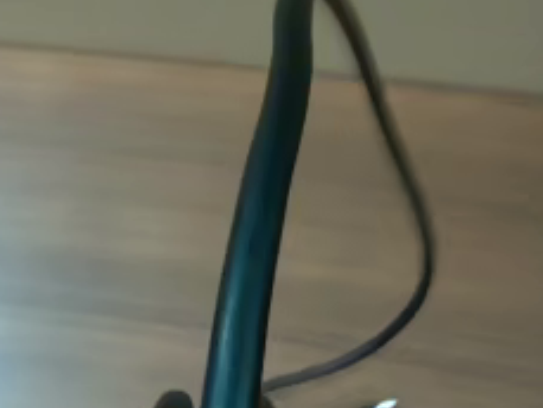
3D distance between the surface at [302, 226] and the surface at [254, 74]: 14.8 cm
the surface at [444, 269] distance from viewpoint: 58.7 cm
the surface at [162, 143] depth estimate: 63.8 cm
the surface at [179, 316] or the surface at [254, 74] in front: The surface at [179, 316]
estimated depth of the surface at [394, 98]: 65.1 cm
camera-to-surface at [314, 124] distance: 64.1 cm
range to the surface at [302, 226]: 60.4 cm
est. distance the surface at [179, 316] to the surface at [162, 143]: 15.0 cm
